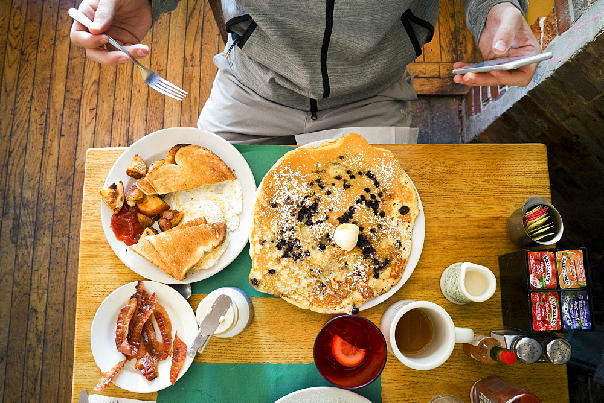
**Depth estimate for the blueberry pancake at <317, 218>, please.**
Around 65.9 centimeters.

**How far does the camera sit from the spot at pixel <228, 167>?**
It's 70.0 centimeters away.

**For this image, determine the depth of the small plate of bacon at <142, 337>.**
I'd say 66.4 centimeters.

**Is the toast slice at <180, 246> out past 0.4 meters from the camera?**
Yep

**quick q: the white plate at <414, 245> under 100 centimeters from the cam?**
Yep

